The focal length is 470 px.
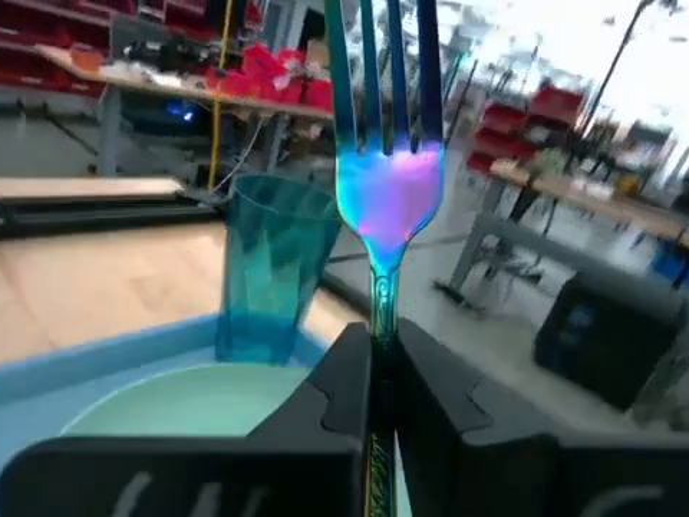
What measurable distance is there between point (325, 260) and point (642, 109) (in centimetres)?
429.3

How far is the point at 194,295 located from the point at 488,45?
15.109 ft

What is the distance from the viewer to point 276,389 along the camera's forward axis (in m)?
0.343

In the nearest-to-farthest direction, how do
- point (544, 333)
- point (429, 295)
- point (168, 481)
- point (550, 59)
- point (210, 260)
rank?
point (168, 481)
point (210, 260)
point (544, 333)
point (429, 295)
point (550, 59)

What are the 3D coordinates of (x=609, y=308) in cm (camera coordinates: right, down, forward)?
(132.2, 24.8, 235.9)

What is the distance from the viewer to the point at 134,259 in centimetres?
50.4

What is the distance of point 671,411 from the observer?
220.8 cm

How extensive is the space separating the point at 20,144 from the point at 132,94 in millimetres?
972

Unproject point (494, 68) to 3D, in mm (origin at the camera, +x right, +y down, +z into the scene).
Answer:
(1379, -1756, 4326)

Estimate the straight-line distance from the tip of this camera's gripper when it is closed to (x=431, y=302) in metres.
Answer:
2.714

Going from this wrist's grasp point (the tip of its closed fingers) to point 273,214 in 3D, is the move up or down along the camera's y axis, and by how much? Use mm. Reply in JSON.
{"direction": "up", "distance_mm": 48}

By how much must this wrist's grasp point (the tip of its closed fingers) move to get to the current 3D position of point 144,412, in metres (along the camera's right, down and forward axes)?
(-0.133, 0.079, 0.178)

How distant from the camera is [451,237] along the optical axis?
3.970 meters

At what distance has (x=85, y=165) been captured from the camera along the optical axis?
115.13 inches

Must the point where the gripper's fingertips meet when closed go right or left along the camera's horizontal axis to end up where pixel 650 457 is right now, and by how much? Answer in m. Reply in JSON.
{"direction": "right", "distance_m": 0.017}

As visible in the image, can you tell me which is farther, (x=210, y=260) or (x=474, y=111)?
(x=474, y=111)

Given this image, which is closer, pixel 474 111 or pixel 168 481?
pixel 168 481

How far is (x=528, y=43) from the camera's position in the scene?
13.638 ft

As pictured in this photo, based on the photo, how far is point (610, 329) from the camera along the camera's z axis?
2343 mm

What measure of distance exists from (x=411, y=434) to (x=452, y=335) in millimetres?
2479

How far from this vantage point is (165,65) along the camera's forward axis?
231.3 cm

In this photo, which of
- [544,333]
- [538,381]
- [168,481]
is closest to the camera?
[168,481]

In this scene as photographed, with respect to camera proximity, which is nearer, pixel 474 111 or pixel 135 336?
pixel 135 336

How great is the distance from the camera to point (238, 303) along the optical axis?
348mm

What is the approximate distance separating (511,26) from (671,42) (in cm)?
124.3

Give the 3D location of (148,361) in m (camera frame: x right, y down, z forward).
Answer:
(-0.156, 0.082, 0.362)

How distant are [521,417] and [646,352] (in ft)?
8.642
